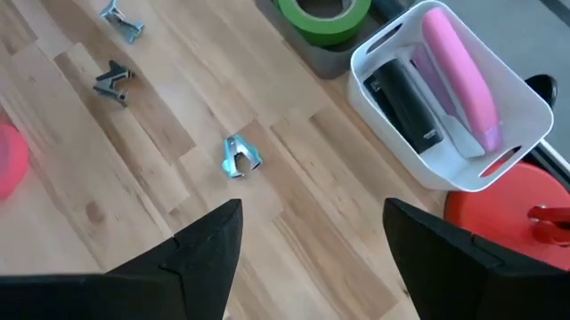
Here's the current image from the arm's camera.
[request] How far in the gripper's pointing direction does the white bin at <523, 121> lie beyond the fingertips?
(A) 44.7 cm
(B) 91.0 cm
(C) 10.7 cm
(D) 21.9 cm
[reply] (D)
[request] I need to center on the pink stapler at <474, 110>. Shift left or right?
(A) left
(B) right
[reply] (B)
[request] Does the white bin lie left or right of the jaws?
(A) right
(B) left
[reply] (A)
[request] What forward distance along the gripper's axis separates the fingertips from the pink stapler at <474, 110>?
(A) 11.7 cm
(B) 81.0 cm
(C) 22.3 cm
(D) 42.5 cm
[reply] (C)
